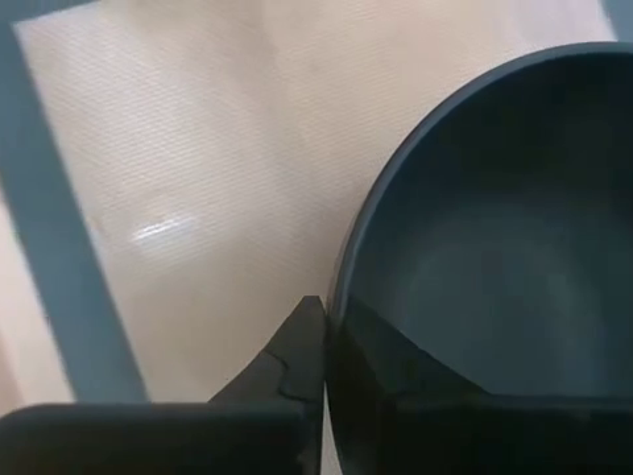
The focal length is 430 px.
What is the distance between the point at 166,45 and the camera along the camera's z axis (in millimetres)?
169

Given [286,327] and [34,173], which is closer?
[286,327]

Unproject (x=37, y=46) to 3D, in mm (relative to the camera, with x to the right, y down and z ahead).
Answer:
(-110, -75, 160)

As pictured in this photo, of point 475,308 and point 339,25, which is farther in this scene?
point 339,25

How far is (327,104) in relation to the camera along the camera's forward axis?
180 mm

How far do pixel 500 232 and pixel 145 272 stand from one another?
0.421 ft

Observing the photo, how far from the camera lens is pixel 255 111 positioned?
0.17 meters

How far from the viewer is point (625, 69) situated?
0.11 m

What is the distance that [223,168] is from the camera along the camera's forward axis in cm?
16.9

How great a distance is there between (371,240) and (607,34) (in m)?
0.17

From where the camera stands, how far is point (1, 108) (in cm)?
15.6

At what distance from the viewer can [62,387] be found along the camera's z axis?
0.15m

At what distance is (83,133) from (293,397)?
0.486 ft

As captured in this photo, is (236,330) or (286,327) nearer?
(286,327)

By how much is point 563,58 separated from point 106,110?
153 mm

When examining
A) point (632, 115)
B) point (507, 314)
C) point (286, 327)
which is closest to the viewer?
point (286, 327)

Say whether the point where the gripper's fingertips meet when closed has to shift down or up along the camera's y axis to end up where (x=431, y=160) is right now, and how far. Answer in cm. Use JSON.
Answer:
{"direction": "up", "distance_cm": 4.1}

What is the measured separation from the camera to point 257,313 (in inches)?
6.57

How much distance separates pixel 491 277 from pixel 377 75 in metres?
0.10

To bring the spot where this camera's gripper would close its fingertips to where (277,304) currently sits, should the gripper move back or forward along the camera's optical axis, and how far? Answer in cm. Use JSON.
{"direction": "forward", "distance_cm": 5.9}

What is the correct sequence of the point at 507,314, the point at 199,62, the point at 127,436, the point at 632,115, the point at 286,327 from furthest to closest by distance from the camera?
the point at 199,62
the point at 507,314
the point at 632,115
the point at 286,327
the point at 127,436

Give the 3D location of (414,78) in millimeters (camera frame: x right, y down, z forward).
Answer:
(42, -68, 188)

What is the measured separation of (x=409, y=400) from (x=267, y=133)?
0.446 feet

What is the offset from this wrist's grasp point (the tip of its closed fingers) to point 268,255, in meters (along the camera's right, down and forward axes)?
(-0.022, -0.012, 0.060)

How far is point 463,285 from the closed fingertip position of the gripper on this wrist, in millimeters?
57

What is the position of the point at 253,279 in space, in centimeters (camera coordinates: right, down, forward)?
(-2.5, 1.6, 16.8)

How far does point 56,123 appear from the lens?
159 mm
